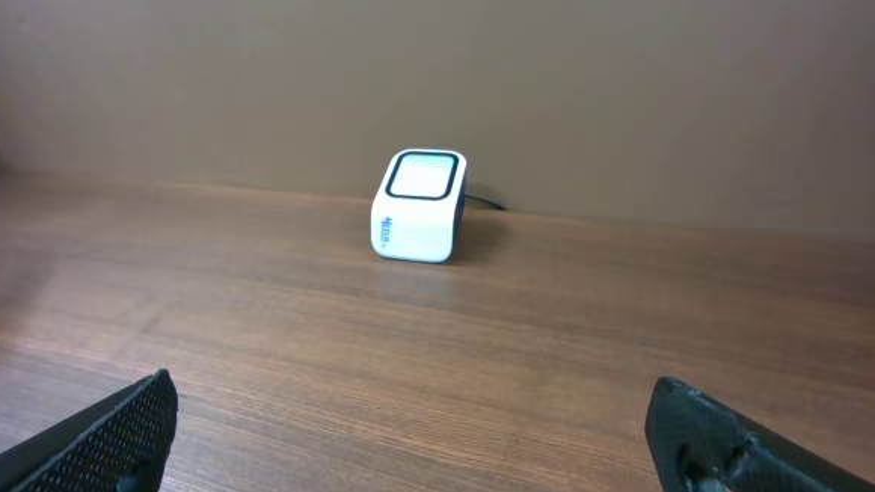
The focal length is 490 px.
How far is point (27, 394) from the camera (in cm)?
36.7
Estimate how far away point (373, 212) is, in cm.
52.8
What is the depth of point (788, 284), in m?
0.47
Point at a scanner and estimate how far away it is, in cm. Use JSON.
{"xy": [420, 209], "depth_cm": 51.5}
